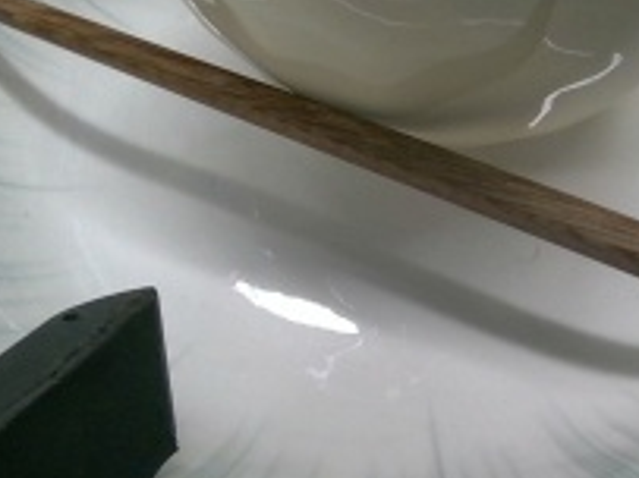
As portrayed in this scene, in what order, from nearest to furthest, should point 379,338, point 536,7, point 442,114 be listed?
point 536,7, point 442,114, point 379,338

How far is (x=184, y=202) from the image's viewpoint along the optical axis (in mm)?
144

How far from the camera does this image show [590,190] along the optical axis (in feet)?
0.434

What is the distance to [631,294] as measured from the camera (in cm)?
11.8

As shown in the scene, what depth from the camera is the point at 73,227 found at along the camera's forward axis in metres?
0.140

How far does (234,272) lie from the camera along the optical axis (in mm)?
135

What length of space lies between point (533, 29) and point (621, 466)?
0.060 metres

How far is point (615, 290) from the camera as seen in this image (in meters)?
0.119

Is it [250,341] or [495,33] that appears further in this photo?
[250,341]

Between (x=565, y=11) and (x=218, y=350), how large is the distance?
0.263ft

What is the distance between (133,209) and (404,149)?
2.48 inches

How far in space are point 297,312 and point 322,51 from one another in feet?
0.163

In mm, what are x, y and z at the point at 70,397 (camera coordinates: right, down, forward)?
(-24, 16, 71)

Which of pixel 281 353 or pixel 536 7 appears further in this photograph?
pixel 281 353

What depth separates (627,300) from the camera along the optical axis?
11.7 centimetres

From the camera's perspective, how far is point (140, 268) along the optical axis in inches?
5.35

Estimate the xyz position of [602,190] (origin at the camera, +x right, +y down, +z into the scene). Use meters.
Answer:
(0.057, -0.010, 0.132)

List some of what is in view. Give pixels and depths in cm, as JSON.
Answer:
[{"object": "chopstick", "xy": [407, 165], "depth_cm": 10.5}, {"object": "plate", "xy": [250, 369], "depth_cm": 12.2}]
